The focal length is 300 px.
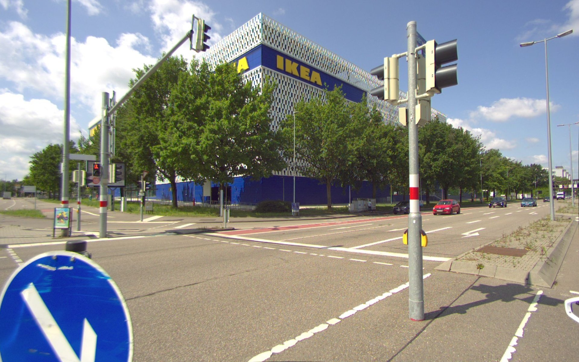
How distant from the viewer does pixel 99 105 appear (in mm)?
13132

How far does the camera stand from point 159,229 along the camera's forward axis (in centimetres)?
1465

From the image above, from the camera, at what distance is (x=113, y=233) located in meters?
13.3

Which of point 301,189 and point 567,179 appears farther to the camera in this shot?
point 301,189

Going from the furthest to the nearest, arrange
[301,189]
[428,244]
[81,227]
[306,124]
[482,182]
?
[482,182]
[301,189]
[306,124]
[81,227]
[428,244]

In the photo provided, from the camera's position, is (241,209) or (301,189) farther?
(301,189)

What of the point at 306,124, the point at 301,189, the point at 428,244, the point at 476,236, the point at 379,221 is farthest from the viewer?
the point at 301,189

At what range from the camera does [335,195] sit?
194ft

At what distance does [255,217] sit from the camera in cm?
2453

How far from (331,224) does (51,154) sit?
3405 inches

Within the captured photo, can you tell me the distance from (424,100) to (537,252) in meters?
5.54

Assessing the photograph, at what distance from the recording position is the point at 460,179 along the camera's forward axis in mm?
63984

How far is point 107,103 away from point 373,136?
30565 mm

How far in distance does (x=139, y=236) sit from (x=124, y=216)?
13.7 metres

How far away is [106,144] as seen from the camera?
14018 mm

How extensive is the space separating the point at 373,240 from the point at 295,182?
41012 millimetres

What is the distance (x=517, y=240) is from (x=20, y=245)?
1540 cm

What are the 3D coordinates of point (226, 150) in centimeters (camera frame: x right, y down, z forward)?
(-585, -276, 2639)

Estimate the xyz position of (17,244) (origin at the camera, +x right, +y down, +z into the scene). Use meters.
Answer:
(-9.18, 1.97, 9.94)

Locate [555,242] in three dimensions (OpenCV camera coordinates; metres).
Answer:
(7.42, 1.62, 8.36)

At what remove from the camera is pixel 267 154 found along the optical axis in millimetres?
29140

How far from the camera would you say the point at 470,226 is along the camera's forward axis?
14.6m
